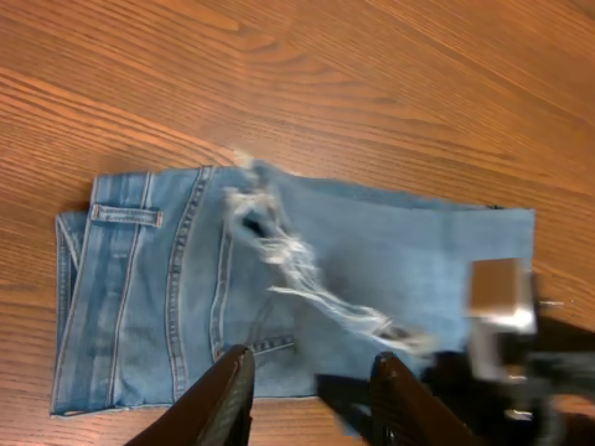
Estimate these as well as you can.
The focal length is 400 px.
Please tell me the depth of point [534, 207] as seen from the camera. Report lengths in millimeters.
518 mm.
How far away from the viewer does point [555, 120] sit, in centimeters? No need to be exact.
54 cm.
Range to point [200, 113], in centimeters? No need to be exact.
38 cm.
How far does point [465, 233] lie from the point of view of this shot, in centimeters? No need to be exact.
46 cm.
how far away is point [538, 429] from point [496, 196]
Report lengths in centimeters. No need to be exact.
37 cm.
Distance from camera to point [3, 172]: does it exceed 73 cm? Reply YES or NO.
NO.
